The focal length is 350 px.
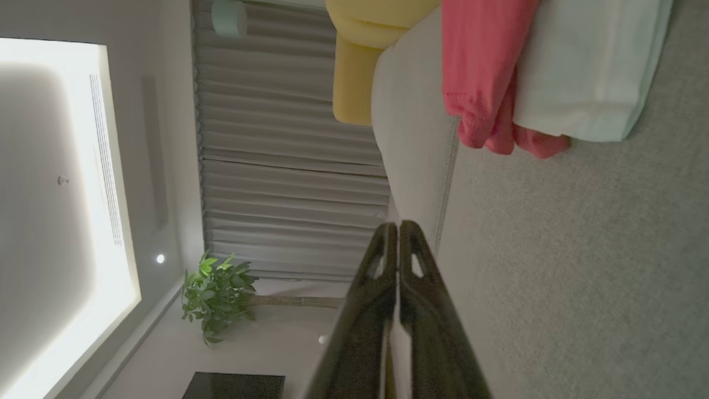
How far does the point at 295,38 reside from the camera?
136.16 inches

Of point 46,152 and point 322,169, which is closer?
point 46,152

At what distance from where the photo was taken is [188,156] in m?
3.816

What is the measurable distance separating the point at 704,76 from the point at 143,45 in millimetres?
3868

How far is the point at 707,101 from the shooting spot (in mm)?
106

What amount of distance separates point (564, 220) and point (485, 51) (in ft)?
0.318

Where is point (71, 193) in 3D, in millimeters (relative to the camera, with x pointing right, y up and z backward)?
(-2064, 43, -2769)

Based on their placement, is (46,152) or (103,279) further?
(103,279)

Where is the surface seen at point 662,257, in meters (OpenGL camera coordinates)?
(0.115, -0.022, -0.118)

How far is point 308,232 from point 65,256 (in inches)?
81.79

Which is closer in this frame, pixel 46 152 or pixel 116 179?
pixel 46 152

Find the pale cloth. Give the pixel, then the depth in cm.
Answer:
(595, 41), 14.0 cm

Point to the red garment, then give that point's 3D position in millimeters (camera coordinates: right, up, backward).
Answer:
(486, 27), at (67, 87, -173)

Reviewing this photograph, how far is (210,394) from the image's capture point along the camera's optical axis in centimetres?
270.0

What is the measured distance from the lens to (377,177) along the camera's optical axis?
385.5 centimetres

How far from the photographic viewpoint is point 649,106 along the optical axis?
0.129 m

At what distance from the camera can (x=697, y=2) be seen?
11.1 centimetres

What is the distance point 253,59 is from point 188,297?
2.337 metres

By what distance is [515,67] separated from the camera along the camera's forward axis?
0.573 ft
